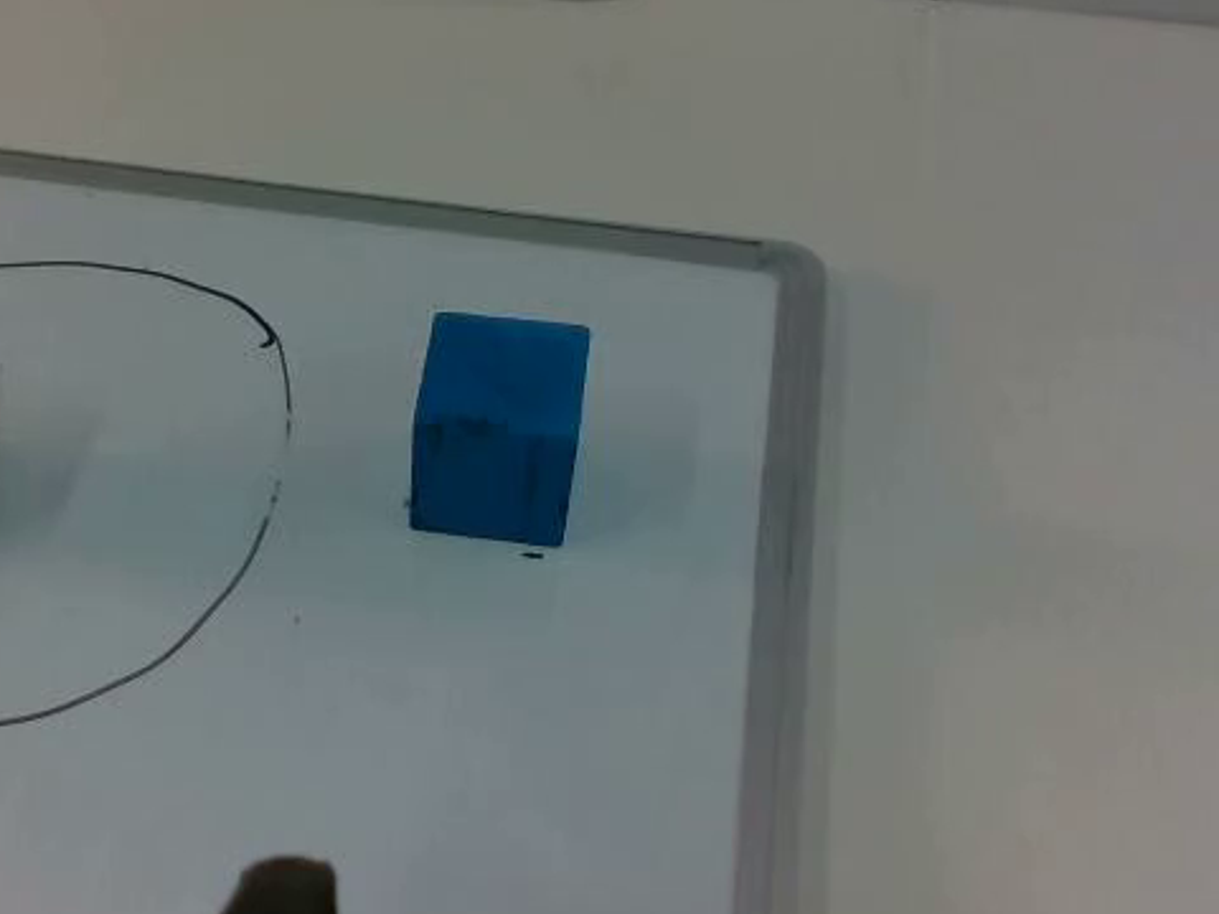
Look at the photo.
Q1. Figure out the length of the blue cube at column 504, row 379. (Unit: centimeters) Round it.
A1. My estimate is 7 cm.

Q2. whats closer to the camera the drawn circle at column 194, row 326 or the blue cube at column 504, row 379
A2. The blue cube sits closer.

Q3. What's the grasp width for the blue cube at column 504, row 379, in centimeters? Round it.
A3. Just about 5 cm.

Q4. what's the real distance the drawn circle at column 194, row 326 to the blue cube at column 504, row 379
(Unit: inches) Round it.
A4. 6 in or so.

